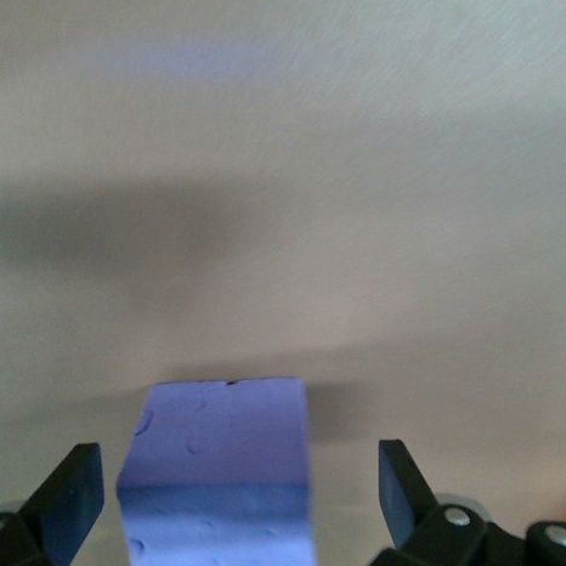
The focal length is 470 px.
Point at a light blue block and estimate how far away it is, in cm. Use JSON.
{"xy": [213, 484], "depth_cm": 13.4}
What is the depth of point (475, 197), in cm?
17.0
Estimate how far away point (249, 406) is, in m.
0.172
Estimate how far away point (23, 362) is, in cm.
18.8
